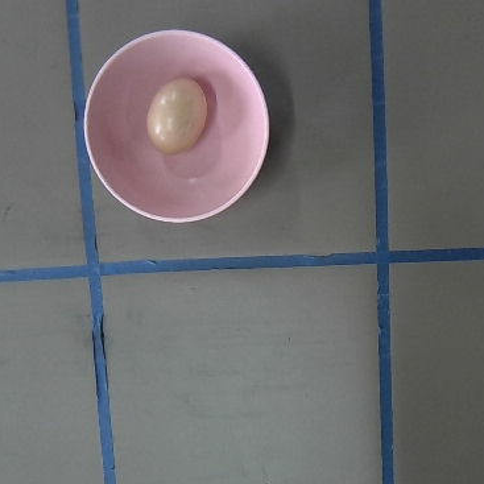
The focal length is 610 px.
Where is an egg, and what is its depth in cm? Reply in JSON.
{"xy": [177, 112], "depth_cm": 45.6}
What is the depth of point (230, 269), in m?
0.50
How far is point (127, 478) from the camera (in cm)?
52.9
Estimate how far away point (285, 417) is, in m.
0.52
